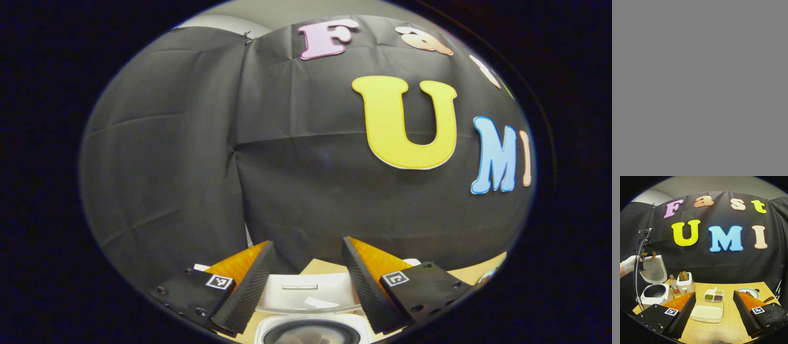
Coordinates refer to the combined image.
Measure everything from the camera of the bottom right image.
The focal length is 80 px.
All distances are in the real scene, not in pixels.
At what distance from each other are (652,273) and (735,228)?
2.842 ft

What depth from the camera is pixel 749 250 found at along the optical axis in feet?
2.15

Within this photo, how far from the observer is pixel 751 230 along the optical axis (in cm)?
61.1

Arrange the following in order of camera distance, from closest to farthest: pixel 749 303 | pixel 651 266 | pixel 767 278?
pixel 749 303
pixel 651 266
pixel 767 278

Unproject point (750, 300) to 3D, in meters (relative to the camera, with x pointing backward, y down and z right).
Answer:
(-0.084, 0.071, 0.069)

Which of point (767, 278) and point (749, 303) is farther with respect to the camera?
point (767, 278)

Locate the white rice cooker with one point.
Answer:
(655, 291)

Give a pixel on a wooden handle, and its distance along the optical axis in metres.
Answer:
(769, 299), 0.206 metres

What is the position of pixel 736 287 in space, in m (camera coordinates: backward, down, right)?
(-0.605, 0.287, 0.290)

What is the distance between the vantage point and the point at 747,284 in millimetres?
610

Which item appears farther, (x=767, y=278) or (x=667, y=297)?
(x=767, y=278)

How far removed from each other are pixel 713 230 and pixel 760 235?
506 millimetres

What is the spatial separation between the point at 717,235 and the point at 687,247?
328 mm

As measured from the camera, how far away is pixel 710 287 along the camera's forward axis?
0.67 m

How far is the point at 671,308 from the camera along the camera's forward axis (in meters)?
0.07

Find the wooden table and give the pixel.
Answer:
(727, 325)

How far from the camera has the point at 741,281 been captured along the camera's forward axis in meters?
0.73

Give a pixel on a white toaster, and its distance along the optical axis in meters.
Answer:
(685, 284), 0.495 meters

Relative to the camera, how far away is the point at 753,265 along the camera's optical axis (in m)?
0.67

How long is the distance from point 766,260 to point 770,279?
275mm

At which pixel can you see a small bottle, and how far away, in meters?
[674,285], 0.530 meters

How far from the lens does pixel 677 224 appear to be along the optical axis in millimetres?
713
